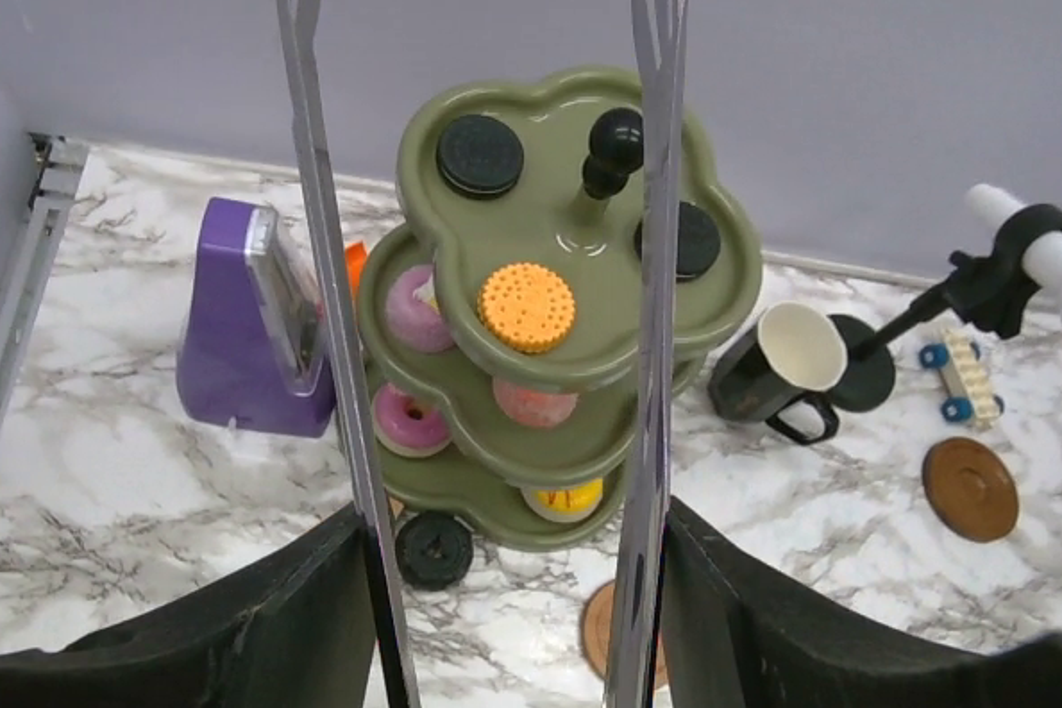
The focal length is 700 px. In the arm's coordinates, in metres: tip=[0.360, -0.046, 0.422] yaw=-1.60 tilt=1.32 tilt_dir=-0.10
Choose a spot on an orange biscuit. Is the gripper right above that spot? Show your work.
Orange biscuit: pixel (528, 308)
Going straight down, the gripper lands at: (379, 678)
Gap right in the picture: about 0.038 m
Gap up in the picture: about 0.152 m
Picture right, in the arm's axes = (cos(yaw), sin(yaw)) = (cos(-1.60), sin(-1.60)) = (-0.029, -1.000)
Picture up, in the arm's axes = (-sin(yaw), cos(yaw)) = (1.000, -0.029)
Move = gap right * picture right + gap up * picture up = 0.038 * (-0.029, -1.000) + 0.152 * (1.000, -0.029) = (0.151, -0.042) m
Target = tip + move = (0.360, -0.046) + (0.151, -0.042) = (0.511, -0.088) m
Distance to move = sqrt(0.151^2 + (-0.042)^2) = 0.157 m
Lined up (within 0.02 m)? 0.157 >= 0.02, so no
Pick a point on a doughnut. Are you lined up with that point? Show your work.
Doughnut: pixel (415, 320)
Going straight down, the gripper lands at: (379, 678)
Gap right in the picture: about -0.009 m, after correcting for the viewing angle (in raw pixels, the point is right of the landing spot)
Gap up in the picture: about 0.198 m
Picture right, in the arm's axes = (cos(yaw), sin(yaw)) = (cos(-1.60), sin(-1.60)) = (-0.029, -1.000)
Picture up, in the arm's axes = (-sin(yaw), cos(yaw)) = (1.000, -0.029)
Move = gap right * picture right + gap up * picture up = -0.009 * (-0.029, -1.000) + 0.198 * (1.000, -0.029) = (0.198, 0.003) m
Target = tip + move = (0.360, -0.046) + (0.198, 0.003) = (0.558, -0.043) m
Distance to move = sqrt(0.198^2 + 0.003^2) = 0.198 m
Lined up (within 0.02 m)? 0.198 >= 0.02, so no
